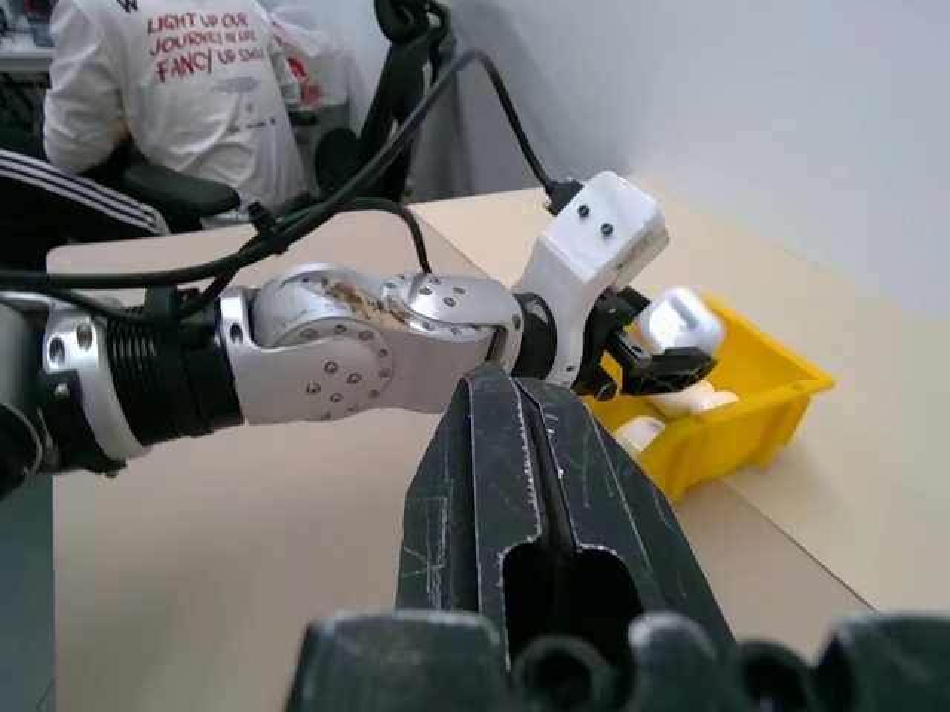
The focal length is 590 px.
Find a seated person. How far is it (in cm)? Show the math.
Location: (147, 74)
Opposite edges: (43, 103), (294, 103)
Apparent size = 294 - 43 = 251 px
Real size ~ 47.3 cm
Distance = focal length * real size / apparent size = 590 * 47.3 / 251 = 111.2 cm
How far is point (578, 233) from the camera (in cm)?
27.7
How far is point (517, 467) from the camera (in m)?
0.066
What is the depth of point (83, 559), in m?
0.302
